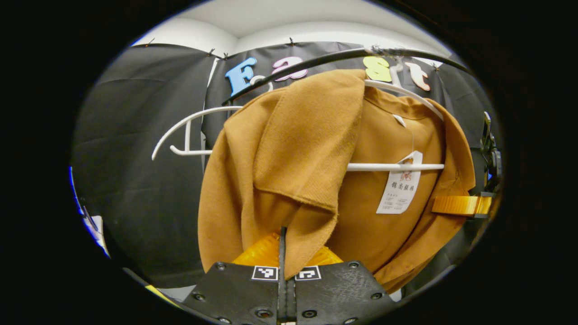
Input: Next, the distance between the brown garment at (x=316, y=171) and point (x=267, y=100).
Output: The actual distance between the brown garment at (x=316, y=171) and point (x=267, y=100) is close to 6.5 cm.
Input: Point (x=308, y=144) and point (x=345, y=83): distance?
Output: The distance from point (x=308, y=144) to point (x=345, y=83) is 6.5 cm.
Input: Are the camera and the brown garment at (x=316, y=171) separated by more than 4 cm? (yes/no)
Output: yes
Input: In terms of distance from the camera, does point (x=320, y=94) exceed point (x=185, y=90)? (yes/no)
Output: no
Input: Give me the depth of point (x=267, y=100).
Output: The scene depth at point (x=267, y=100) is 9.4 cm.
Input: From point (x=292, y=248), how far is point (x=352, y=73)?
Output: A string stretched from point (x=292, y=248) to point (x=352, y=73) would measure 16.3 cm.
